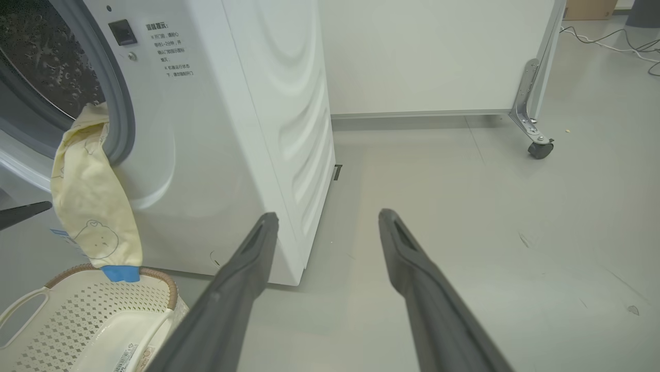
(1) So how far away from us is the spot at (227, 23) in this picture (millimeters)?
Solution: 242 mm
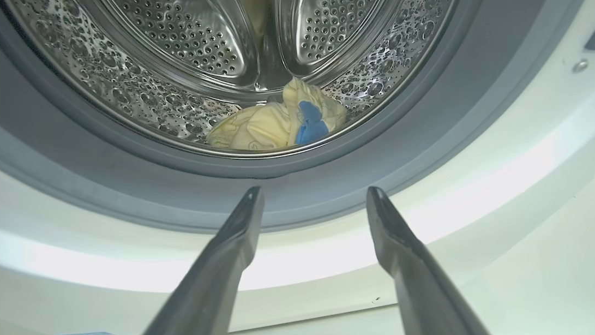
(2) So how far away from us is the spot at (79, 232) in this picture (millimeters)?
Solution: 189 mm
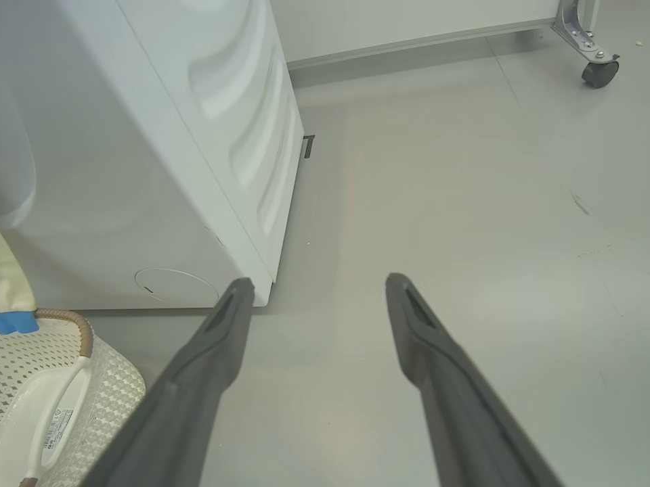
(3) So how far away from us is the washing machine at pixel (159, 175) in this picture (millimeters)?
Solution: 278 mm
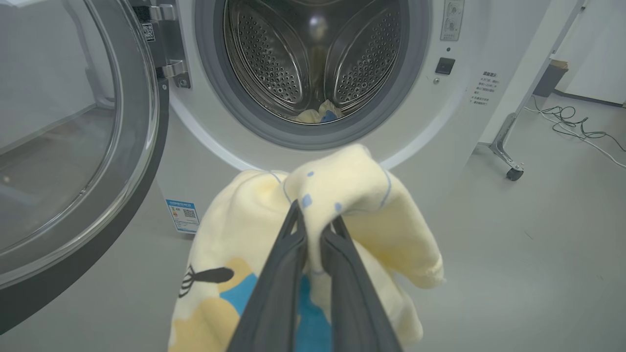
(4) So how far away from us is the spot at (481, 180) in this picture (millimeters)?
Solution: 953 mm
